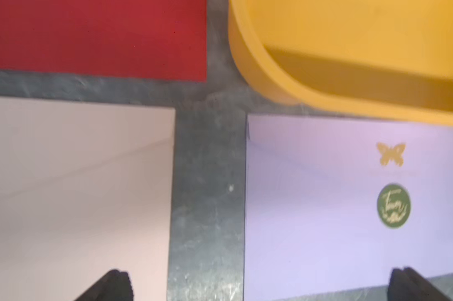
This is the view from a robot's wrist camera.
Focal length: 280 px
(1) How far do the fingertips need to slide left or right to match up with the white envelope @ [57, 171] in centimeters? No need to be exact.
Solution: 10 left
(2) How far do the fingertips need to slide left or right to match up with the round seal @ [392, 197] in centimeters? No need to be exact.
Solution: 10 right
(3) How far do the fingertips need to slide left or right to match up with the lilac envelope @ [321, 242] in centimeters? No need to be exact.
Solution: 4 right
(4) What is the remaining forward travel for the fingers to reach the round seal @ [392, 197] in centimeters? No need to be exact. Digits only.
Solution: 10
